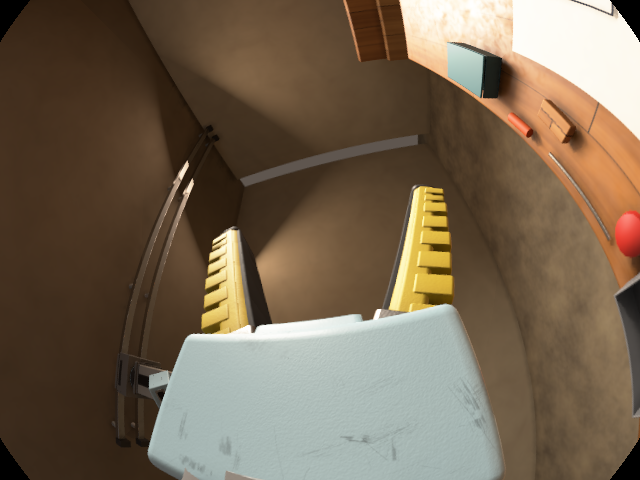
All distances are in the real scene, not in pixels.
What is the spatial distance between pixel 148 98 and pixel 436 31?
2090 mm

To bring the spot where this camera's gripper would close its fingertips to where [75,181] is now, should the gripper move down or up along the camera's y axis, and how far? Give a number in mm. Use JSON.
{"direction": "up", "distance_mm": 321}

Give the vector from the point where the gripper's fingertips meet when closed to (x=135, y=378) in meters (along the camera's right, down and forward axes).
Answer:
(-0.890, 0.675, 0.545)

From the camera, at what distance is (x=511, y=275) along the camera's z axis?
50.83 inches

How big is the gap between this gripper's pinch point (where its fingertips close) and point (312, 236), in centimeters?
202.8

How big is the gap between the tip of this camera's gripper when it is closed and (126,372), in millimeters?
1277

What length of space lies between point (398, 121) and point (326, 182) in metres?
1.105

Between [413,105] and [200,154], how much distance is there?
234.8 cm

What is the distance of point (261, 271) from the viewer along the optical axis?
2.101 metres

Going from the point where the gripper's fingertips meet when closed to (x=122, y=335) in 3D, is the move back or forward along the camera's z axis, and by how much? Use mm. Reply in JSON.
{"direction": "forward", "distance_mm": 697}

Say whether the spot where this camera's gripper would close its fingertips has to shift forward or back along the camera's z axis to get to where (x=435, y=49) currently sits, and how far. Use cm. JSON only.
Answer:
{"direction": "forward", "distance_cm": 32.0}

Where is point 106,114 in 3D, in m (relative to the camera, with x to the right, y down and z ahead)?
(-1.461, -0.859, 0.880)

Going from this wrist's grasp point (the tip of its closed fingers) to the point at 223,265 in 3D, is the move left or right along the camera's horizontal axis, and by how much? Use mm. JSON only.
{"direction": "left", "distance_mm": 52}

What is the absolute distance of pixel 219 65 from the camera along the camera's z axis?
5.071 ft

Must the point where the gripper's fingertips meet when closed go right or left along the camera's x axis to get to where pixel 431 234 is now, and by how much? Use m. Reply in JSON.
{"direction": "right", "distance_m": 0.040}

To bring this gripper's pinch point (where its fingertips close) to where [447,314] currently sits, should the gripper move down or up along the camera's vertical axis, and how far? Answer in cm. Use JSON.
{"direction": "down", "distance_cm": 2.6}

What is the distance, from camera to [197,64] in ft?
4.855

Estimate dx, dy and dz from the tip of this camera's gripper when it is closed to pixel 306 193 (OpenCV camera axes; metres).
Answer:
(-0.156, -0.516, 2.382)

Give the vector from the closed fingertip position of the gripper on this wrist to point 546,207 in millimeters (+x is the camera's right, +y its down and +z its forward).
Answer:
(1284, -175, 679)

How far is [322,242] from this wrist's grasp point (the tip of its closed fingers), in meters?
1.958
